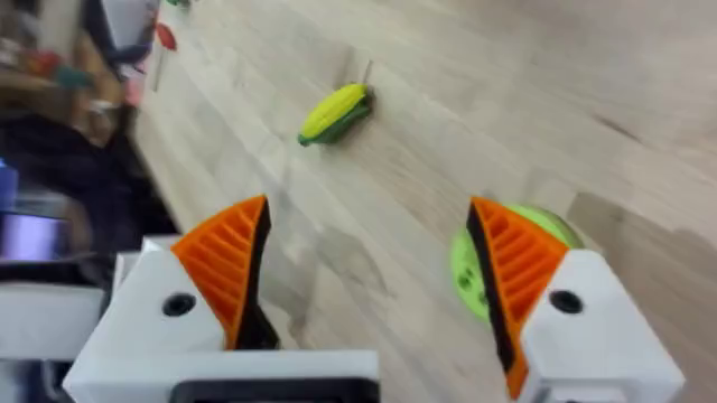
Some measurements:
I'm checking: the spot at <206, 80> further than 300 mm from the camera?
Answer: Yes
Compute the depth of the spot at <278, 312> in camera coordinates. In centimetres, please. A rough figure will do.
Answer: About 51 cm
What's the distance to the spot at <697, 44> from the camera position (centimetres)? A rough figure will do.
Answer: About 22 cm
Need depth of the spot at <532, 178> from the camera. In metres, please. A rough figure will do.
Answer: About 0.28 m
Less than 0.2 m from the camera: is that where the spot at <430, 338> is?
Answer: No
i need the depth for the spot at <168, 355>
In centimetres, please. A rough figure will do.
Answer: About 10 cm
